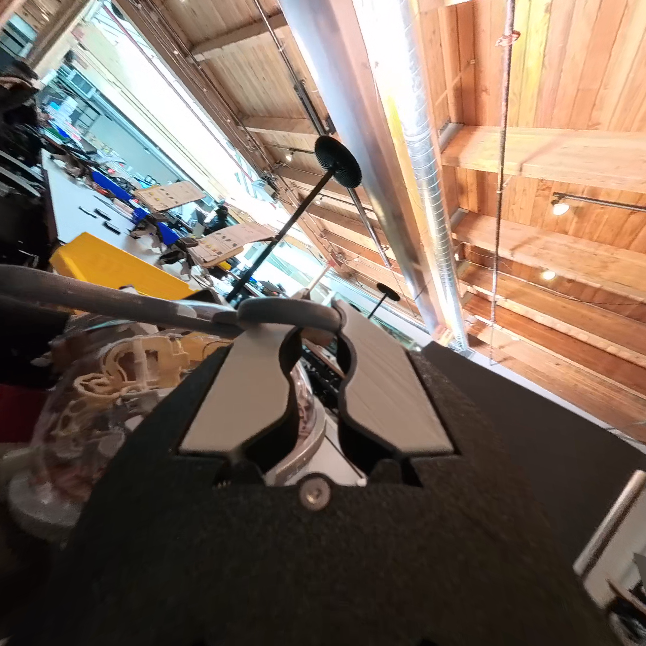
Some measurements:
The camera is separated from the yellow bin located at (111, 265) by 54.0 cm.
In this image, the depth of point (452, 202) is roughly 368.0 cm.
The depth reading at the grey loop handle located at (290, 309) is 10.3 cm.
